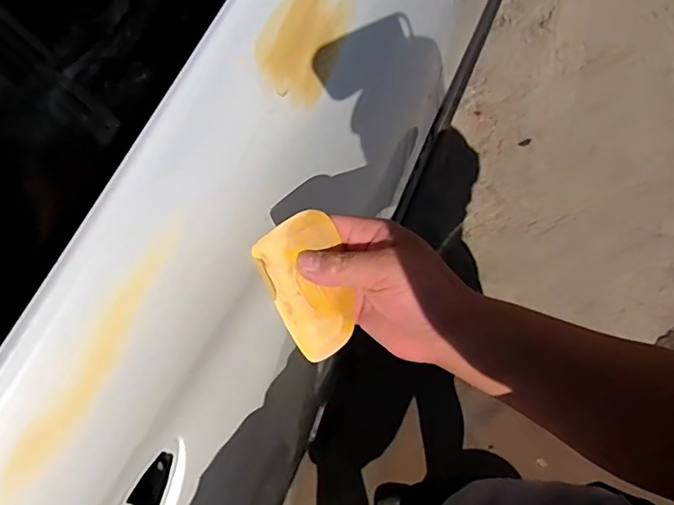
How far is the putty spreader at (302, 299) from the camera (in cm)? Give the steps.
Endpoints: (283, 221), (343, 346)
Physical span ≈ 9.7 cm
Span in the image = sqrt((343 - 283)^2 + (346 - 221)^2) = 139 px
Focal length ≈ 540 px
Depth = focal length * physical span / span in the image = 540 * 9.7 / 139 = 37.7 cm
